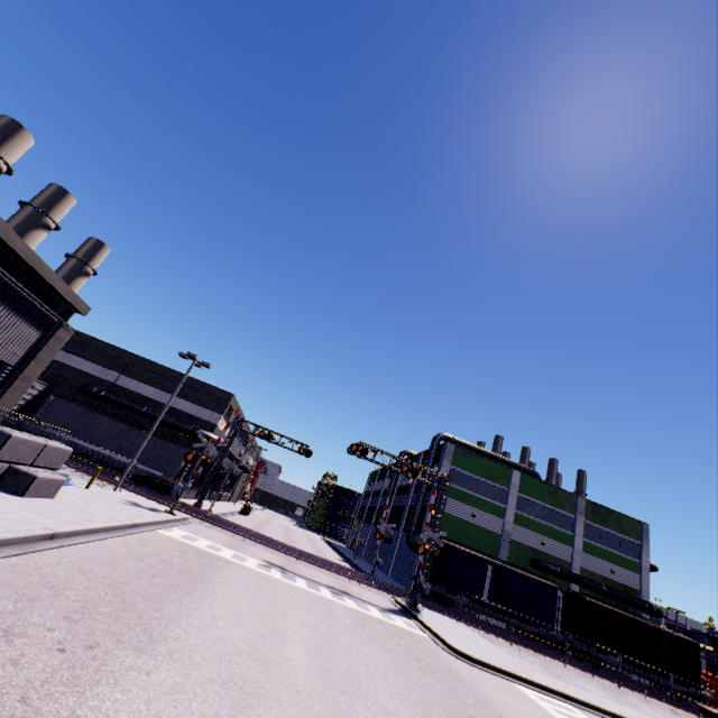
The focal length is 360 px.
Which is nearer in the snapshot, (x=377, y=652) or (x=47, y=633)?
(x=47, y=633)

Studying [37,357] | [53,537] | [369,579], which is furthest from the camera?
[369,579]

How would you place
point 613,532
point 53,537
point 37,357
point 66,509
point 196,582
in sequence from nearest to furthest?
point 53,537 → point 196,582 → point 66,509 → point 37,357 → point 613,532

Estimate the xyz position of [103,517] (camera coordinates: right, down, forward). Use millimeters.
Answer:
(-10281, 6394, 14461)

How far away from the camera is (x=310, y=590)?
17781 mm

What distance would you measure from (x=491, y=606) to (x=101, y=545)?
30396 mm

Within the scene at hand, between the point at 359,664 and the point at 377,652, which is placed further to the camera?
the point at 377,652

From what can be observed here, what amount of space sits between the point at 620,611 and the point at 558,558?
6461 mm

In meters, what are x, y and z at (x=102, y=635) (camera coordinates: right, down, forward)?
(-4.71, 5.08, 6.60)

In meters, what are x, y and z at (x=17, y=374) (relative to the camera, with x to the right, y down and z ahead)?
(-14.02, 0.62, 14.73)

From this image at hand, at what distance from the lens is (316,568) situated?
25.3 meters

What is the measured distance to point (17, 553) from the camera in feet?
27.8

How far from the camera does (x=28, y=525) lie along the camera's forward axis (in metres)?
10.0

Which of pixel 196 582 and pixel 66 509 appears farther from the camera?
pixel 66 509

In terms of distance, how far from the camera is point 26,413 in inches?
1219

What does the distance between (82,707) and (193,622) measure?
14.5 ft

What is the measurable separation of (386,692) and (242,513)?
46.5m

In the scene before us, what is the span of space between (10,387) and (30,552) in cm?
899

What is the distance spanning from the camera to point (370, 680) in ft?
31.2

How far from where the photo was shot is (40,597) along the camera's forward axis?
7.07m

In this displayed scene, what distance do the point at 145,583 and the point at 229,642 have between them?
330 centimetres

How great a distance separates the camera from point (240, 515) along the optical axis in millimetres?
47938

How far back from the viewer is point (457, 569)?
30.6 metres
